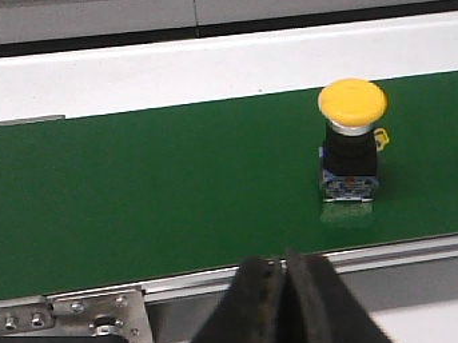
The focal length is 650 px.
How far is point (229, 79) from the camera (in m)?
0.608
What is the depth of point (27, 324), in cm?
37.1
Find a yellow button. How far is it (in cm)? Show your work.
Location: (349, 102)
Endpoints: (319, 102), (386, 102)
Apparent size = 386 - 319 = 67 px
Real size ≈ 3.8 cm
Distance = focal length · real size / apparent size = 650 · 3.8 / 67 = 36.9 cm
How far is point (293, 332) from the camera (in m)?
0.106
